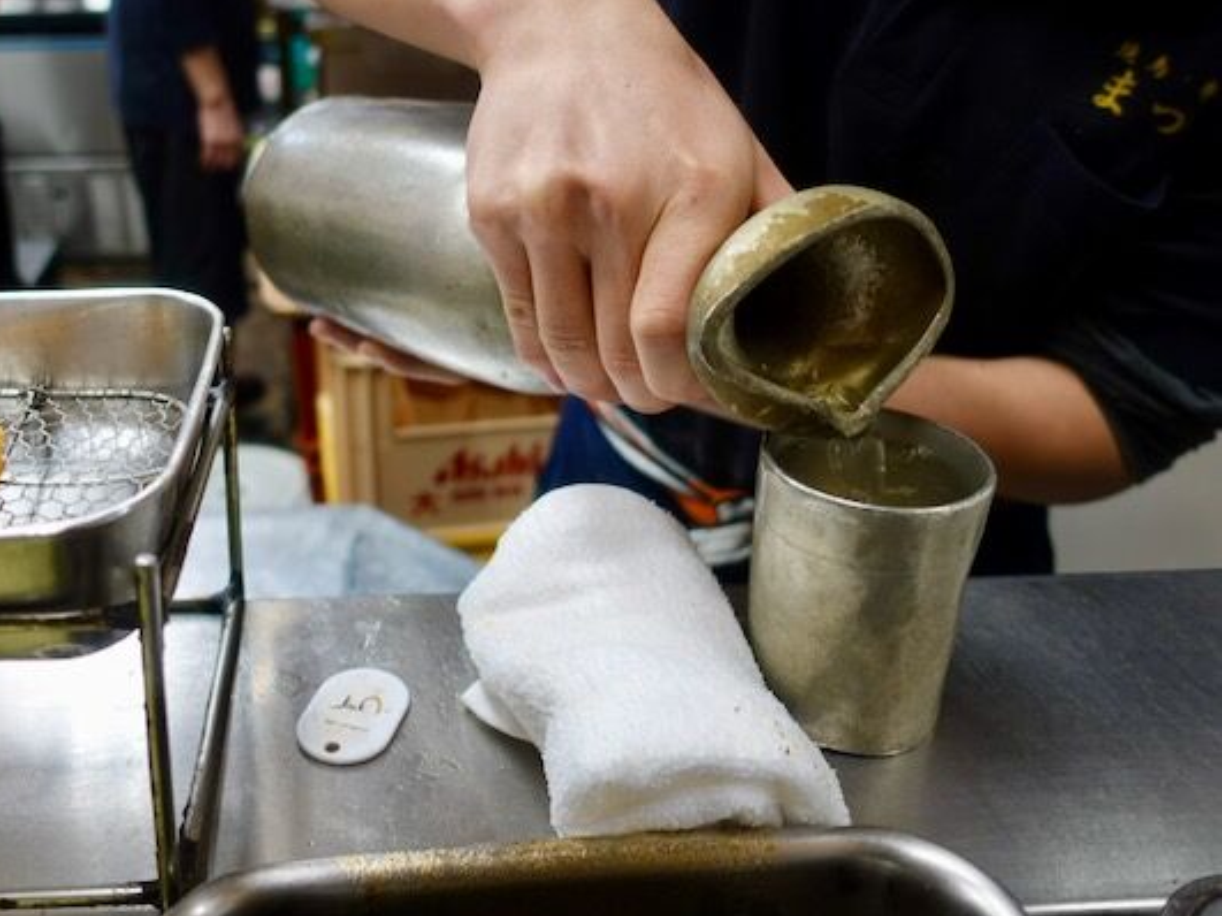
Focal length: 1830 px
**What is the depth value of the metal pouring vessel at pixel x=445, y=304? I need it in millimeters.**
625 mm

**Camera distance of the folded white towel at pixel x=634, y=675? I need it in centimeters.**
52.7 cm

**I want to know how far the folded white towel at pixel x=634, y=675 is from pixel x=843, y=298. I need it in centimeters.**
12.8 cm

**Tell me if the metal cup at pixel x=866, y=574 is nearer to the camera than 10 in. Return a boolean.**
false

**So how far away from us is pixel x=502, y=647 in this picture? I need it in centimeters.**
56.3 cm

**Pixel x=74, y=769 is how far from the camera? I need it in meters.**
0.574 m

